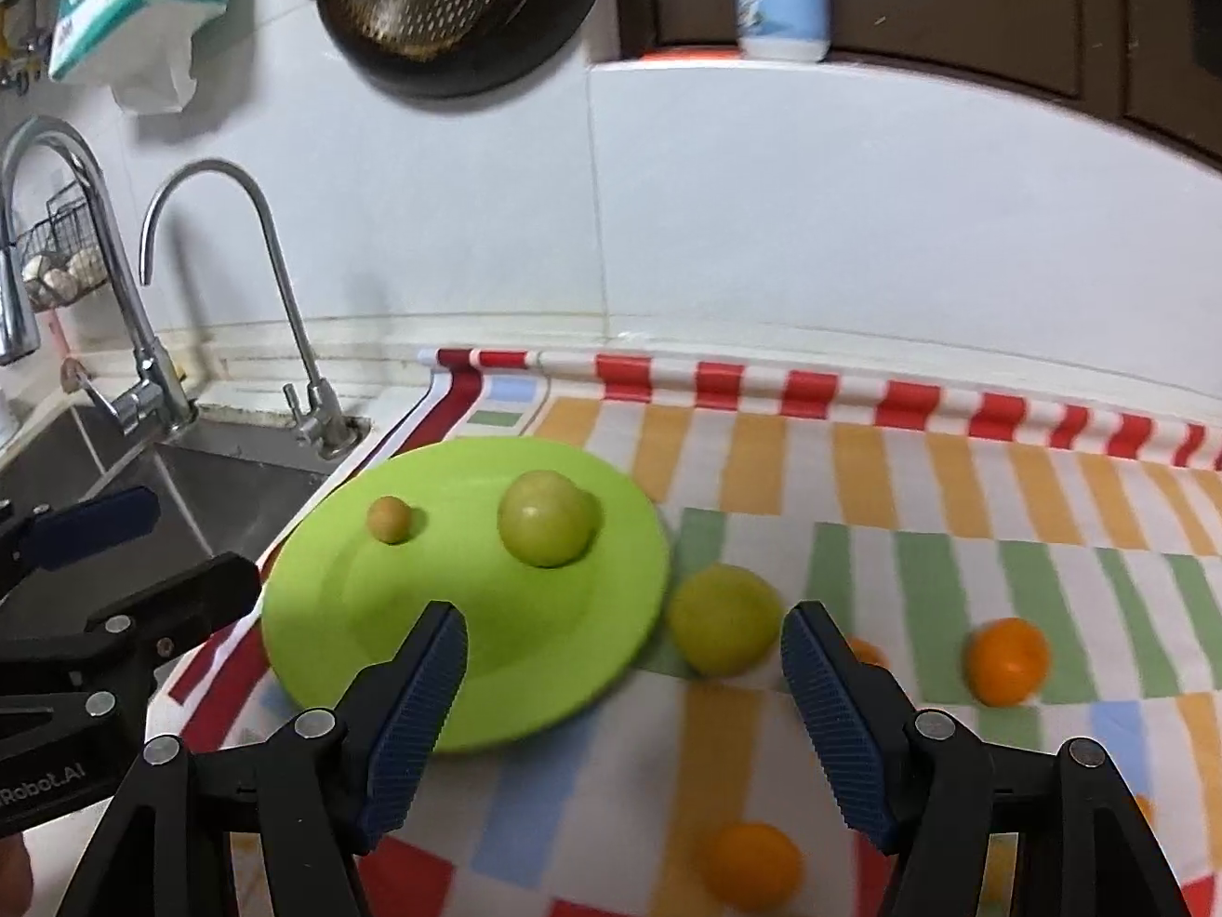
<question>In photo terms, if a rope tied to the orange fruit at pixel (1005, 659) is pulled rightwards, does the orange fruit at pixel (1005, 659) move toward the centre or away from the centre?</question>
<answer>away from the centre</answer>
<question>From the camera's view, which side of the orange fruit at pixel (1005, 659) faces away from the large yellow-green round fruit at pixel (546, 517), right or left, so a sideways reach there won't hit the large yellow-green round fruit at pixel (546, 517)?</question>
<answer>right</answer>
